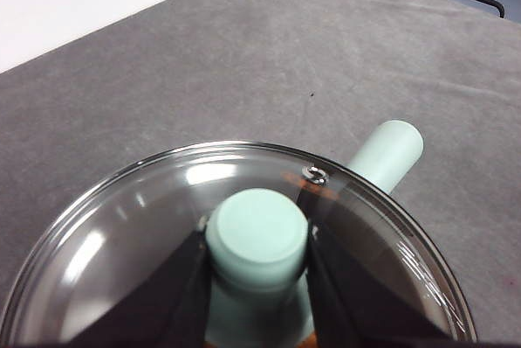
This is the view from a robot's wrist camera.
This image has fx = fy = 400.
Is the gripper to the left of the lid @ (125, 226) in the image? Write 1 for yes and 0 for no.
0
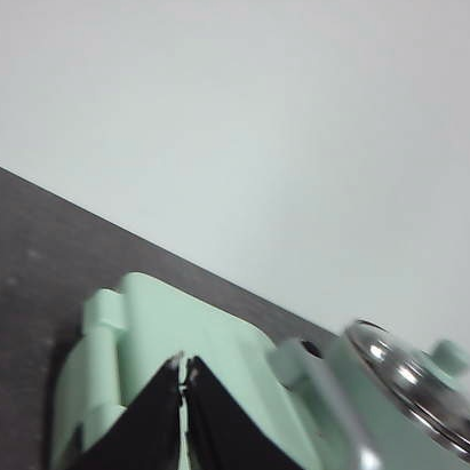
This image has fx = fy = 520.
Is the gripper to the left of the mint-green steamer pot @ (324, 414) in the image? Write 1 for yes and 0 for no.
1
